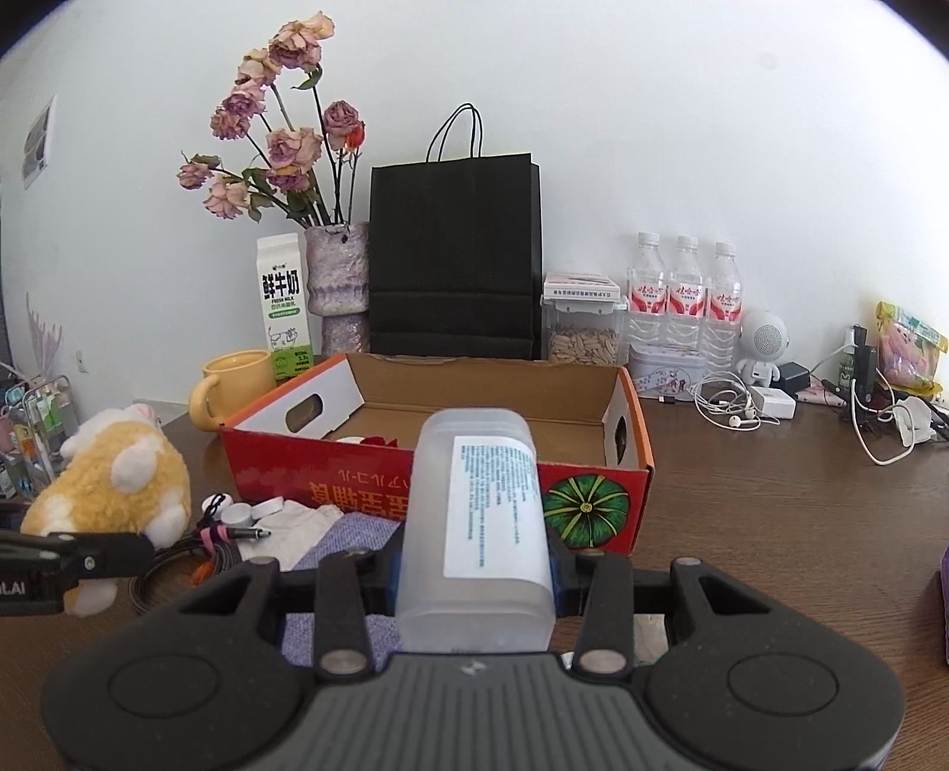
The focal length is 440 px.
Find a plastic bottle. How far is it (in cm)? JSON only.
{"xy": [481, 522], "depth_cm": 10.6}
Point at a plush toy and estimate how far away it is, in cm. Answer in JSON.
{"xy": [113, 481], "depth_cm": 13.3}
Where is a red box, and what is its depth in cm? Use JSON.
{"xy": [326, 480], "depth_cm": 30.7}
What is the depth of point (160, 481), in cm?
15.3
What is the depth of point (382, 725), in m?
0.043
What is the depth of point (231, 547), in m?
0.270
